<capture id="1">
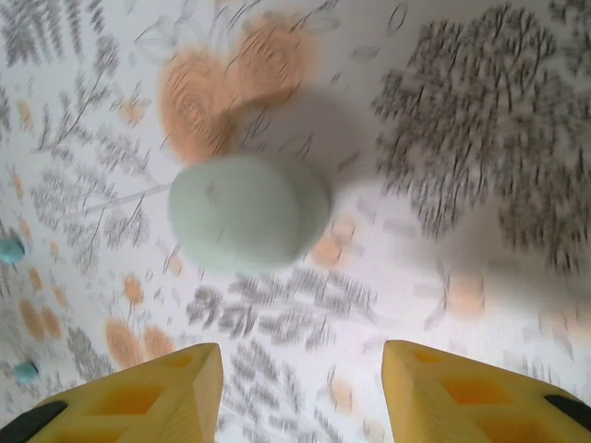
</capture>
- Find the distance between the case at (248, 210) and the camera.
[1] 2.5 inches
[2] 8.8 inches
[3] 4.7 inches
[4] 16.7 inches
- [3]
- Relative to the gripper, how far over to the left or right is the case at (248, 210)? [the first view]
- Left by 0.7 inches.
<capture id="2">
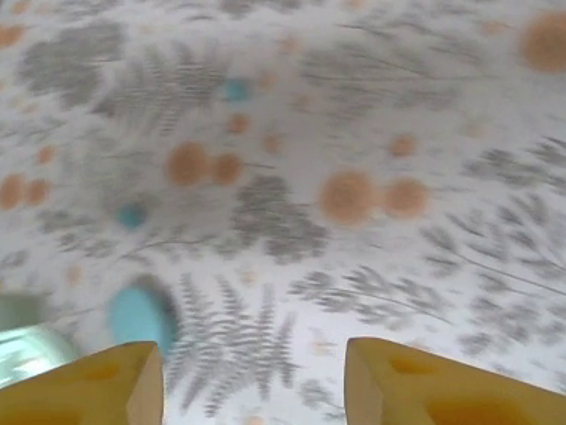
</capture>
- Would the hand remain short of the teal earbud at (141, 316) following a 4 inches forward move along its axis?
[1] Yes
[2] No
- [1]
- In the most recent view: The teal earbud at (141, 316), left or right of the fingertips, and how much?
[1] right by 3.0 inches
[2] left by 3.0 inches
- [2]
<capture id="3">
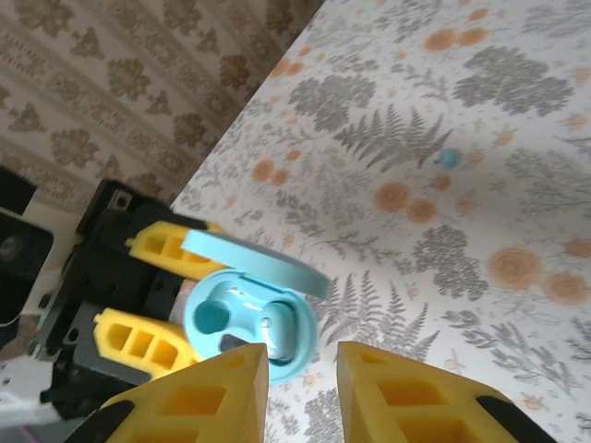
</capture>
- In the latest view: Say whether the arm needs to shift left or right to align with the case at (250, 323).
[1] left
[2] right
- [1]
